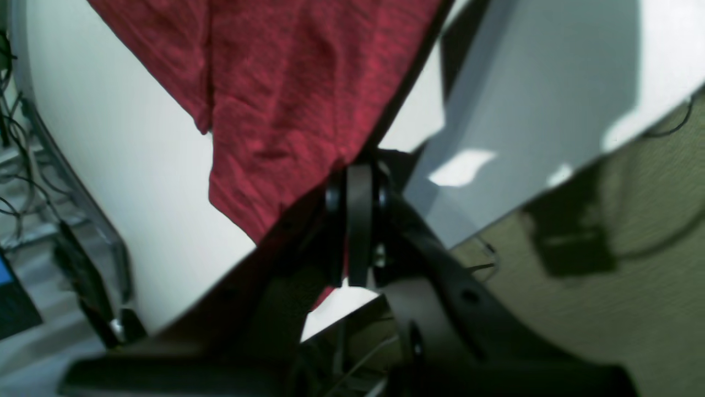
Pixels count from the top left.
> Less than 6.7 centimetres from the camera: is that where the surface at (583, 66) is? Reply YES or NO.
NO
> So how far away from us is the surface at (442, 104) in this picture? Roughly is fine. Use a full sentence.
The camera sees the surface at (442, 104) at a depth of 11 centimetres.
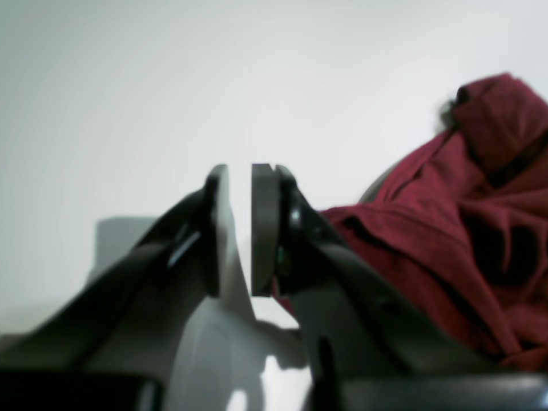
> Less than 10 centimetres from the camera: is that where the surface at (42, 160) is? Reply YES or NO.
NO
> So how far away from us is the surface at (313, 162) in this picture? Roughly is fine. Use a full sentence.
The camera sees the surface at (313, 162) at a depth of 20 centimetres.
